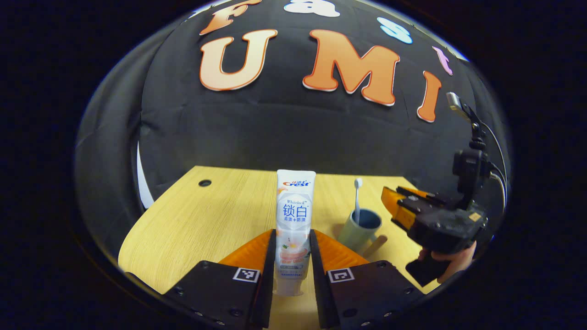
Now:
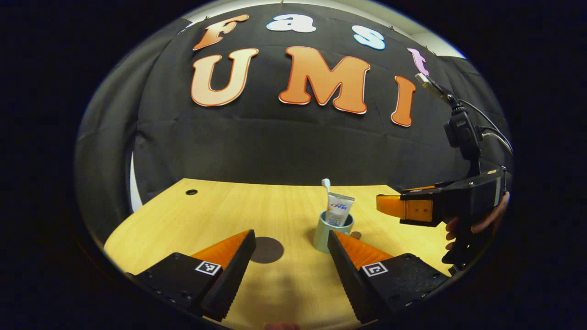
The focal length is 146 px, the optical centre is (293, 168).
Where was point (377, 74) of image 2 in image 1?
[406, 67]
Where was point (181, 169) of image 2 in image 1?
[192, 157]
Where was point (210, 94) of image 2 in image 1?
[222, 77]
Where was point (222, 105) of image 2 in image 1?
[236, 89]
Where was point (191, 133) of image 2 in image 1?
[201, 119]
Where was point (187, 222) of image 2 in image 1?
[204, 220]
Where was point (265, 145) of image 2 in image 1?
[285, 132]
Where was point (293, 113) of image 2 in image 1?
[317, 100]
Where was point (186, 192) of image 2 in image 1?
[199, 183]
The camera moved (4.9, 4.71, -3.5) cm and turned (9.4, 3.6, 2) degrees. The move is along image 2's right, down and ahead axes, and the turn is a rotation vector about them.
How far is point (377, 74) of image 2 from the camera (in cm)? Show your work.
In image 1: (406, 67)
Lens distortion: too large to triangulate
Estimated depth ≈ 46.6 cm
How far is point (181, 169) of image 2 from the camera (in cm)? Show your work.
In image 1: (192, 157)
Lens distortion: too large to triangulate
Estimated depth ≈ 59.0 cm
